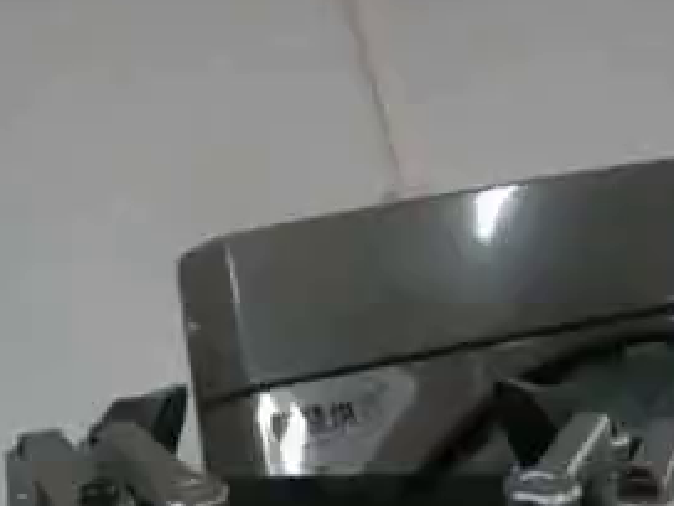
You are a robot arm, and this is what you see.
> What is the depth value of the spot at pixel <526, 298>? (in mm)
658 millimeters
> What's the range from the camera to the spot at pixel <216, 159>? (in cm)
148.4 centimeters
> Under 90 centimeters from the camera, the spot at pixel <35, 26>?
No
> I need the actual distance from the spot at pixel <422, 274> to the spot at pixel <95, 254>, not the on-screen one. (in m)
0.862 meters
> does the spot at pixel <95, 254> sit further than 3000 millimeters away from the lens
No
